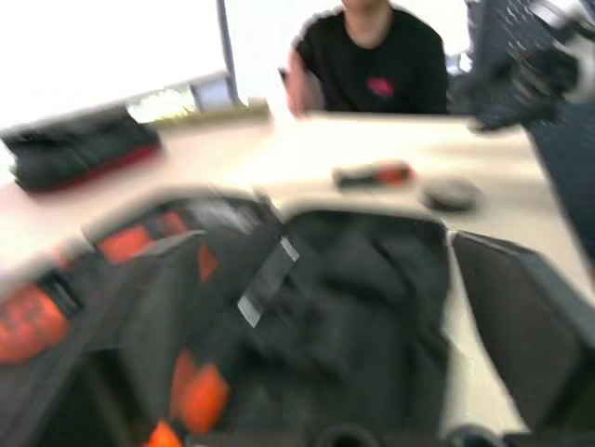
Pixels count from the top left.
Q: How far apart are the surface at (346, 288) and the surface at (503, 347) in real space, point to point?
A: roughly 17.4 cm
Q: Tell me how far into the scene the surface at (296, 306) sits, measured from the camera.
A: roughly 22.5 cm
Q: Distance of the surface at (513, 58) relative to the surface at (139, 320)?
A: roughly 38.1 cm
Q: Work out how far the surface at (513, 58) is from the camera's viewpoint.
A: roughly 32.5 cm
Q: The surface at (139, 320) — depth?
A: roughly 6.5 cm
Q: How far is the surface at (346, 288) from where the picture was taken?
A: roughly 25.0 cm
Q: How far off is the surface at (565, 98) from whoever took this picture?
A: roughly 30.9 cm
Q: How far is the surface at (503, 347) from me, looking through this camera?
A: roughly 7.8 cm
